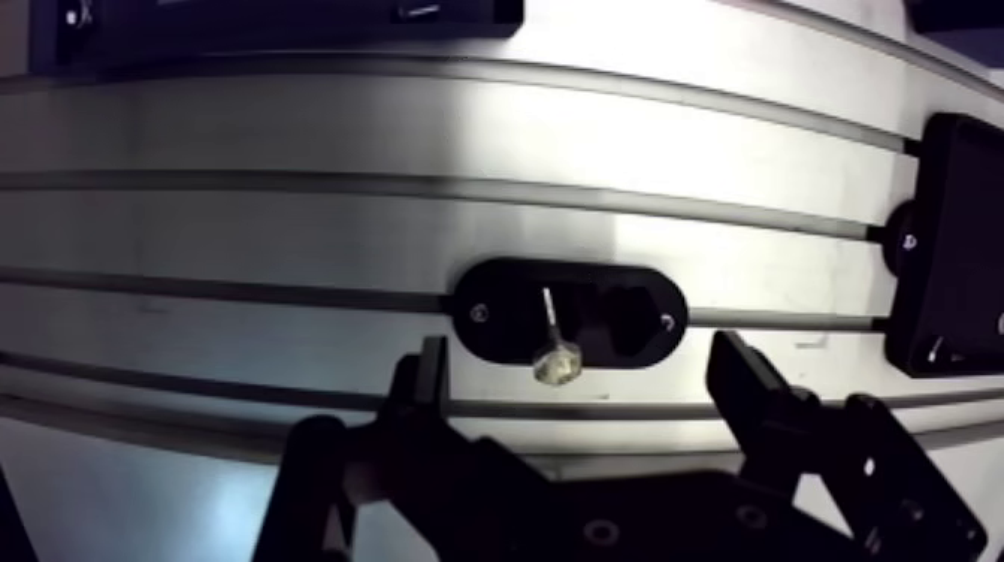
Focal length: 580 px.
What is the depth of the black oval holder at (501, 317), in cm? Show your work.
Real size ~ 10.8 cm
Edge pixels: (445, 309), (689, 317)
Size in pixels = sqrt((689 - 445)**2 + (317 - 309)**2) = 244 px
Distance from the camera = focal length * real size / size in pixels = 580 * 10.8 / 244 = 25.7 cm
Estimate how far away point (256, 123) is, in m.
0.220
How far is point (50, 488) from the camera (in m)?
0.252
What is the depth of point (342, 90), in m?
0.218
